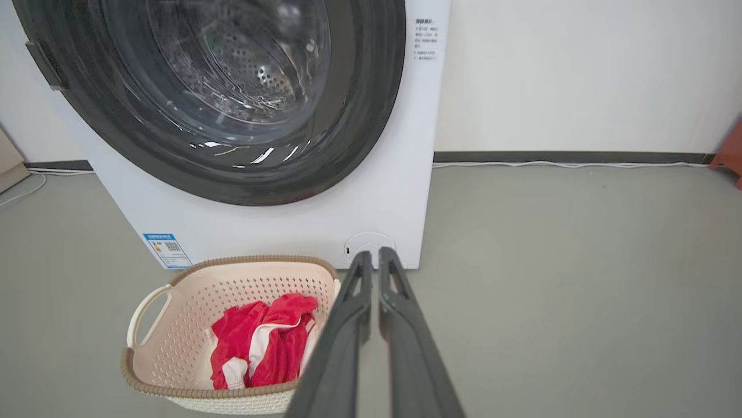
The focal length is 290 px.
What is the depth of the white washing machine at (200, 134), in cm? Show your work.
Actual size ≈ 58.7 cm
Endpoints: (73, 134), (433, 134)
Apparent size = 433 - 73 = 360 px
Distance from the camera = focal length * actual size / apparent size = 290 * 58.7 / 360 = 47.3 cm
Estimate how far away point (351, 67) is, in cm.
37.2
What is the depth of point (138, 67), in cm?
39.7
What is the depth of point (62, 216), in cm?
89.5
